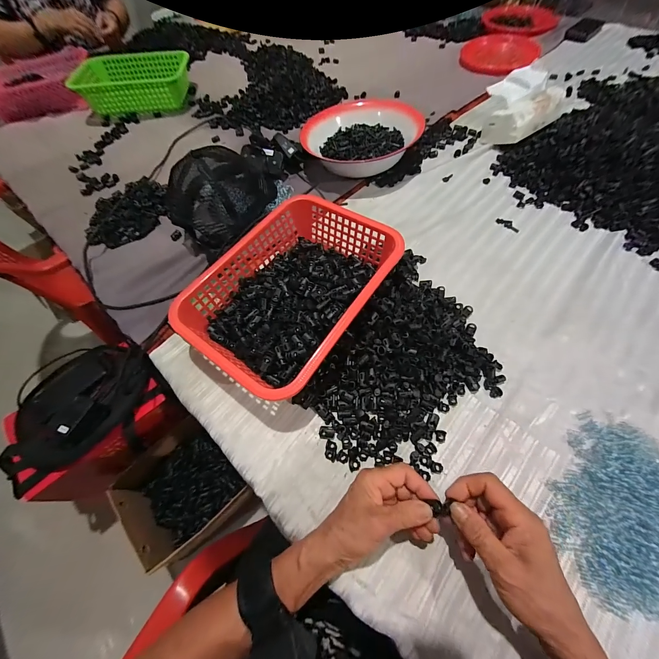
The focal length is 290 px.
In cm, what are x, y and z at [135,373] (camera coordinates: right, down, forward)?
(-41.7, 9.5, 61.7)

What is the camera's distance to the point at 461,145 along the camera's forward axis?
649 millimetres

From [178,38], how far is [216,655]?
1.486 m

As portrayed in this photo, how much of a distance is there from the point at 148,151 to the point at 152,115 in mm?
173

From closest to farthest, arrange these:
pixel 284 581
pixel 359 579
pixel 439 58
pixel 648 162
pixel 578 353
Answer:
pixel 284 581
pixel 359 579
pixel 578 353
pixel 648 162
pixel 439 58

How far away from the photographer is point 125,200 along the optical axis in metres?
0.590

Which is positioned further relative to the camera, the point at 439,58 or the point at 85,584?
the point at 439,58

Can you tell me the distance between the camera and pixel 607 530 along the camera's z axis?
0.303m

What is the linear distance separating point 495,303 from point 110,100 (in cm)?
109.8

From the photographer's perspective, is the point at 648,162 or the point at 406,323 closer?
the point at 406,323

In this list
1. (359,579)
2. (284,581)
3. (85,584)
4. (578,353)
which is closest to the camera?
(284,581)

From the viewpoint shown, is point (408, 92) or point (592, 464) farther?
point (408, 92)

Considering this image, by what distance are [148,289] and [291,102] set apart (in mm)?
608

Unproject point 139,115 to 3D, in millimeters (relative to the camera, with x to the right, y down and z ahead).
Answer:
(-533, -598, 802)

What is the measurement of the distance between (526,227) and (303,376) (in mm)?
497

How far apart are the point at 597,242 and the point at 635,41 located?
91.7 centimetres

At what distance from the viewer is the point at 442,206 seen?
57.4cm

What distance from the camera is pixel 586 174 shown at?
0.529 meters

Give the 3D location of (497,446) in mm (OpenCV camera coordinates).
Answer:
(204, 142, 348)

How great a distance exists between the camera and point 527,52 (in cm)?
84.6

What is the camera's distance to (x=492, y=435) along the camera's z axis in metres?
0.356

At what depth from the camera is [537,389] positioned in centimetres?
38.0

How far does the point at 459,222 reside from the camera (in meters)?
0.545
